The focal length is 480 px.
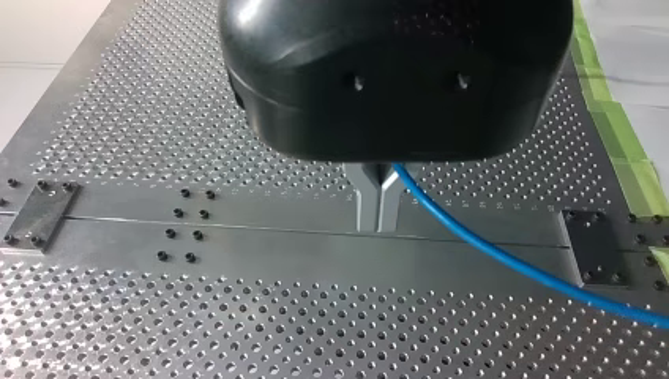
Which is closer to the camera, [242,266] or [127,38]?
[242,266]

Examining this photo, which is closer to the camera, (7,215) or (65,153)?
(7,215)

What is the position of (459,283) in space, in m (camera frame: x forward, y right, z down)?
(0.504, 0.126, 0.083)

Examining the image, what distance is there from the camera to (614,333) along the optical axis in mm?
470

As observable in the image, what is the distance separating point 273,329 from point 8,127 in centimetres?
52.4

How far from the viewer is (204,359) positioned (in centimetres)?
44.9

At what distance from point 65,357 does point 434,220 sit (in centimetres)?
40.2

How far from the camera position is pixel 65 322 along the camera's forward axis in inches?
18.54

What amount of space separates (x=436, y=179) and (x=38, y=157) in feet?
1.66

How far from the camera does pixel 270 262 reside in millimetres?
517

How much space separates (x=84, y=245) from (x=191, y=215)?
117 millimetres

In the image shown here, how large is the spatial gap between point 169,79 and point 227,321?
0.42m

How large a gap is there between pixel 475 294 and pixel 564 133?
29.7 centimetres

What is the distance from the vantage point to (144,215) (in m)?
0.56

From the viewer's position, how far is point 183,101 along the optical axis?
2.258 ft

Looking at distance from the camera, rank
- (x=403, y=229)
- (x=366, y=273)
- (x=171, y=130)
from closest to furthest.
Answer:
(x=366, y=273)
(x=403, y=229)
(x=171, y=130)

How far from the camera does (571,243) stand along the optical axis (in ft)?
1.75

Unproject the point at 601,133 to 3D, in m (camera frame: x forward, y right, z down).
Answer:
(0.655, 0.356, -0.097)

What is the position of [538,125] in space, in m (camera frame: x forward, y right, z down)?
(0.665, 0.275, -0.109)

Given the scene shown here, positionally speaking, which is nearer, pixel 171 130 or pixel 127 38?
pixel 171 130

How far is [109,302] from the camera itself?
1.592 feet

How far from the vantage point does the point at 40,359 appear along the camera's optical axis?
17.61 inches

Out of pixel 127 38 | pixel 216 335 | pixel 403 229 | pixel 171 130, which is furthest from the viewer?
pixel 127 38
